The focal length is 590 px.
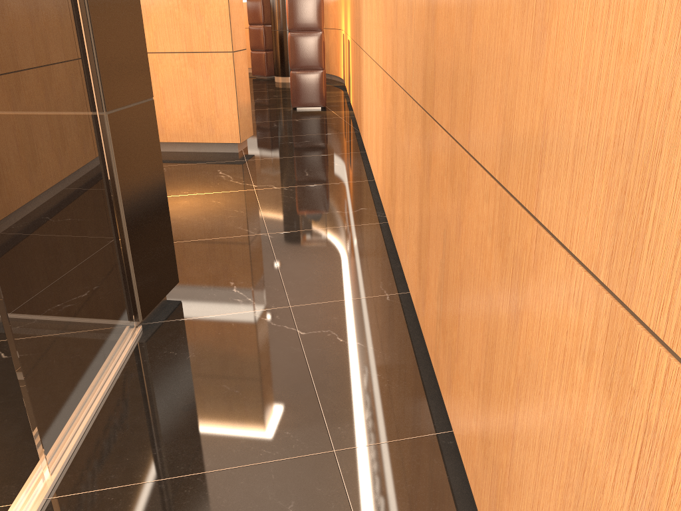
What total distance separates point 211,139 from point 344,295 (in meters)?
3.37

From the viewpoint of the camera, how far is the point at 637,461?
27.2 inches

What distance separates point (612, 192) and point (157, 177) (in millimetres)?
2219

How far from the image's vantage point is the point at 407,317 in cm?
263

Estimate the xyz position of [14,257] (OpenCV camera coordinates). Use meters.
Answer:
(-0.87, 0.01, 1.57)

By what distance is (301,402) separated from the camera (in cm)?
207

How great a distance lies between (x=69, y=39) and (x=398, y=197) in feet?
5.28

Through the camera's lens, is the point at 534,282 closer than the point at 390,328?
Yes

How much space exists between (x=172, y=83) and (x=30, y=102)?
409 centimetres

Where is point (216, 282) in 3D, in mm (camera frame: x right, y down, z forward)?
(-632, 137, 3003)

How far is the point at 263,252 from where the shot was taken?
3365 mm

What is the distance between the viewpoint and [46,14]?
1.80 m

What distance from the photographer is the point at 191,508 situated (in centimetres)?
164

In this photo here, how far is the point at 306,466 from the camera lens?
5.84 ft

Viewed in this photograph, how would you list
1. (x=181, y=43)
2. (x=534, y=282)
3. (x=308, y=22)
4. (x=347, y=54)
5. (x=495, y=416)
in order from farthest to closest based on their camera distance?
(x=347, y=54)
(x=308, y=22)
(x=181, y=43)
(x=495, y=416)
(x=534, y=282)

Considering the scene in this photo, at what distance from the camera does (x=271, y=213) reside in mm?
3998

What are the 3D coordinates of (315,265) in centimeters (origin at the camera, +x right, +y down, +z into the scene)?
(-13, 5, 318)

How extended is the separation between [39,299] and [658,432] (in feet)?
5.29

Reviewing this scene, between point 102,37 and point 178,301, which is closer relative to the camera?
point 102,37

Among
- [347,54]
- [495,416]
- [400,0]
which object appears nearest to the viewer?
[495,416]

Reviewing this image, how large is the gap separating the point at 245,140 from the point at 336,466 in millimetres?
4469

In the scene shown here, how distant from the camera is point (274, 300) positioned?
9.20 feet

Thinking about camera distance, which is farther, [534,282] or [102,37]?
[102,37]
